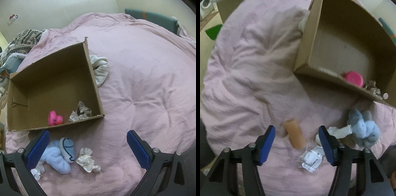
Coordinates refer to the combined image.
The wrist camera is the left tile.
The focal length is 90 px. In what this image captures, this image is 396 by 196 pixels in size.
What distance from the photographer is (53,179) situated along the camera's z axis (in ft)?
0.49

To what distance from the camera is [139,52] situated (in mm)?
371

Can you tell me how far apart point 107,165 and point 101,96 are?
193mm

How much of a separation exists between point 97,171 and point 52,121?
169mm

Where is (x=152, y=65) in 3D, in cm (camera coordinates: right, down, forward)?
(21.7, -13.1, 30.5)

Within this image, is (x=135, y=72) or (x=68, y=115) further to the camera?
(x=135, y=72)

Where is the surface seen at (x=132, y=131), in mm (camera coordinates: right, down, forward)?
(41, 39, 100)

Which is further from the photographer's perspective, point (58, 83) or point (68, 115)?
point (58, 83)

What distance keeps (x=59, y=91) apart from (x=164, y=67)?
40.6 centimetres

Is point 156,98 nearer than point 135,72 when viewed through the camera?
Yes

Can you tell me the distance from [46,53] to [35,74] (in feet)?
1.54

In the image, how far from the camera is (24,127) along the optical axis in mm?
238

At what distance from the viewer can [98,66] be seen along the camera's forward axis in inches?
12.31

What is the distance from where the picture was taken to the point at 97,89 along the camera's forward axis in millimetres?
179

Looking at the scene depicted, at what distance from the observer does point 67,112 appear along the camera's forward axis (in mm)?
261

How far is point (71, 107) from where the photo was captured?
0.27 metres

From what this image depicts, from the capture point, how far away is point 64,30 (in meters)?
1.06
